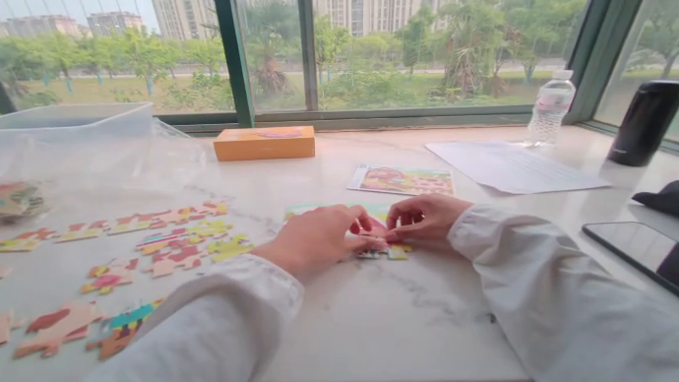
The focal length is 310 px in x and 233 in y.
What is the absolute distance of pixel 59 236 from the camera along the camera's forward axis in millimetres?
437

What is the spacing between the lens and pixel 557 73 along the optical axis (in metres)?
0.663

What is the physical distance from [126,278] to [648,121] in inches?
35.55

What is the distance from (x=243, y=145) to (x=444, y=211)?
1.505 ft

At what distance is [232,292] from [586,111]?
1.110 meters

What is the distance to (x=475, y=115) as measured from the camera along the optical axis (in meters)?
0.938

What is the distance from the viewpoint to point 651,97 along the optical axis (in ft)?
1.915

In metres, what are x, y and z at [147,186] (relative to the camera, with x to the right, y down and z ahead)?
(-0.348, -0.012, 0.547)

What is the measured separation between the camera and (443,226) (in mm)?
391

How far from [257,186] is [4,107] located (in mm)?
934

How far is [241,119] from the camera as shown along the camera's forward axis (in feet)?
2.706

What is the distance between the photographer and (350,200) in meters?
0.518

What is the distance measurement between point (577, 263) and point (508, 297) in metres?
0.071

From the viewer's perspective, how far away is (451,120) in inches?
36.51

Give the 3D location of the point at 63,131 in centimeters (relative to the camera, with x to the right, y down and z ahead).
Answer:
(-50.9, -14.3, 52.3)

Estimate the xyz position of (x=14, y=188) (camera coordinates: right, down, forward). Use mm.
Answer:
(-517, -5, 465)

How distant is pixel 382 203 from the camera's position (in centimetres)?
50.2
